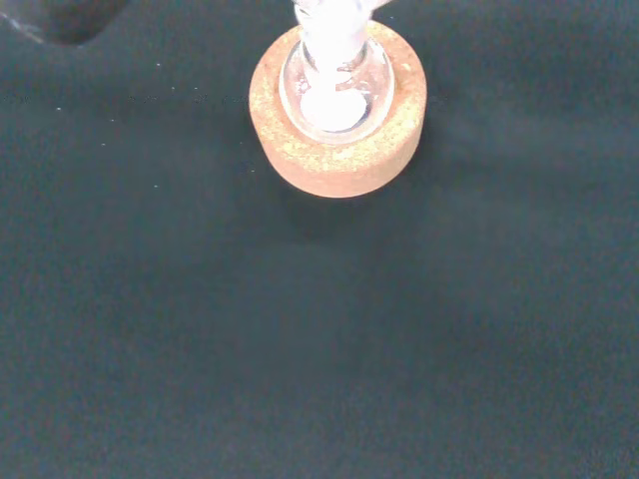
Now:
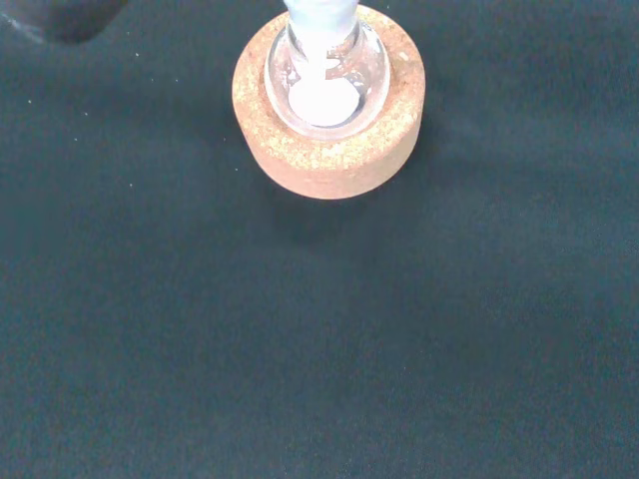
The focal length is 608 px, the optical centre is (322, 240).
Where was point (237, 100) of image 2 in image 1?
[254, 108]
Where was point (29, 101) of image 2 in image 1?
[58, 108]
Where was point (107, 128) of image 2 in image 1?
[131, 133]
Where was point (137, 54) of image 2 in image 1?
[158, 64]
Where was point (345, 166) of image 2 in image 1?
[354, 168]
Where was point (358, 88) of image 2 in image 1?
[366, 96]
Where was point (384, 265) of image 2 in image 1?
[390, 259]
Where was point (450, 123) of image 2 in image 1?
[449, 126]
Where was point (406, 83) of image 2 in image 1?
[409, 91]
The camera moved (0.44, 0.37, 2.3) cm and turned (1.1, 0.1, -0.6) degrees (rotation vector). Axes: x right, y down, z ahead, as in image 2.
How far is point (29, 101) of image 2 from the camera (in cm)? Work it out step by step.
In image 1: (58, 108)
Lens distortion: small
With the camera's turn undone = (58, 108) rotated by (-1.1, -0.1, 0.6) degrees = (59, 117)
Disparity in x = 59 - 29 = 30 px
Pixels from centre = 59 - 322 = -263 px
Depth = (focal length * move right - pixels from centre * move ahead) / disparity = (608 * 0.44 - (-263) * 2.3) / 30 = (267.52 - (-604.9)) / 30 = 872.42 / 30 = 29.1 cm
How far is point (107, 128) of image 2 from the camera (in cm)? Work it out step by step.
In image 1: (131, 133)
Lens distortion: small
With the camera's turn undone = (131, 133) rotated by (-1.1, -0.1, 0.6) degrees = (132, 143)
Disparity in x = 132 - 107 = 25 px
Pixels from centre = 132 - 322 = -190 px
Depth = (focal length * move right - pixels from centre * move ahead) / disparity = (608 * 0.44 - (-190) * 2.3) / 25 = (267.52 - (-437)) / 25 = 704.52 / 25 = 28.2 cm
